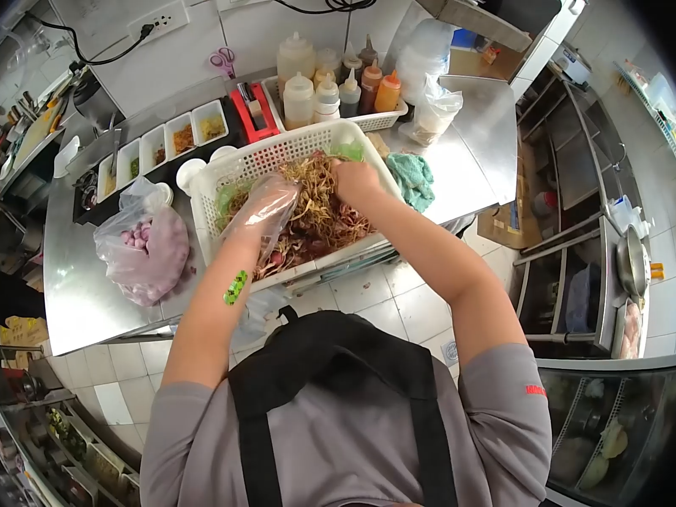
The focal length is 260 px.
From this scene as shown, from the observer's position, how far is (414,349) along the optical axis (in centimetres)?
27.3

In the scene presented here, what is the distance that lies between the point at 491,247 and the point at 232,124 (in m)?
1.514

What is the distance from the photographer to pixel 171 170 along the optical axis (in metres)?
0.468

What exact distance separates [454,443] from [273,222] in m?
0.357

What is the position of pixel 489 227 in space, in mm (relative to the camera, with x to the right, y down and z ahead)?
(957, -167, 1431)

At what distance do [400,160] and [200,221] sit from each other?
0.423 m

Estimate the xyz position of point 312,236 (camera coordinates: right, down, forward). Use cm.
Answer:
(-4.4, -3.0, 44.9)

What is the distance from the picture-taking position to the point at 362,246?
43.1 centimetres

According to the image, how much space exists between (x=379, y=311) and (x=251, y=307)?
752mm

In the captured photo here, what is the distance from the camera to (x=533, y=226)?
4.389ft

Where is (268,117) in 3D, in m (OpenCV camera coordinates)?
(-0.144, -0.293, 0.489)

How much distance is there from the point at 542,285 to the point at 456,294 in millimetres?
1185

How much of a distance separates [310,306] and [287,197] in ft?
3.129

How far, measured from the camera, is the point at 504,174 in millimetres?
617

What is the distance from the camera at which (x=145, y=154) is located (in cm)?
45.6

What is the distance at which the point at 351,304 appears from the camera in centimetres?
128.8

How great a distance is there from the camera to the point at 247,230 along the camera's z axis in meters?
0.345

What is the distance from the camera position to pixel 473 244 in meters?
1.403
